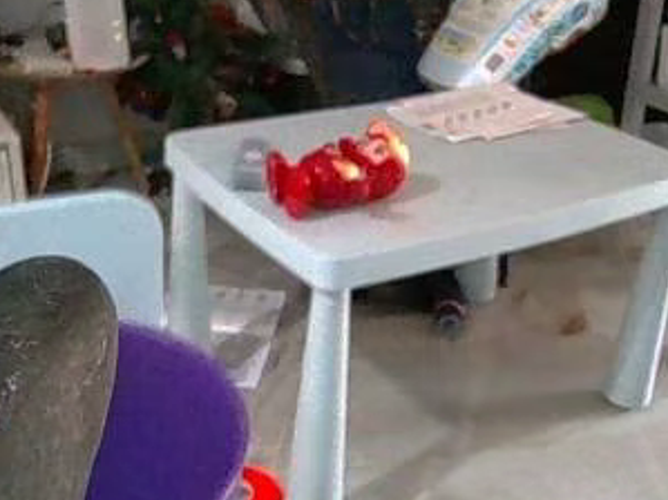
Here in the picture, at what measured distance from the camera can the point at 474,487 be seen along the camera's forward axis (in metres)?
1.321

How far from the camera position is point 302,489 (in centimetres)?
116.4

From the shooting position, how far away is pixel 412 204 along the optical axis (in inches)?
45.07

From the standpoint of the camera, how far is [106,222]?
715 mm

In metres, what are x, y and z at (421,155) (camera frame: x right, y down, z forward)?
(0.124, -0.138, 1.309)

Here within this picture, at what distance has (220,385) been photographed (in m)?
0.545

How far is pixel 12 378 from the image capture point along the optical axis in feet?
0.241

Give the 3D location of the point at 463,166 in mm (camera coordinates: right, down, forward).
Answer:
(181, -119, 1278)

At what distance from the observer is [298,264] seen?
3.397 ft

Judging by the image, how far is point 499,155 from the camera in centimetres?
132.3

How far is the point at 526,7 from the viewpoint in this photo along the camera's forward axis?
1.683m

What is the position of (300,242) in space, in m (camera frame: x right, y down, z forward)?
(-0.039, -0.010, 1.031)
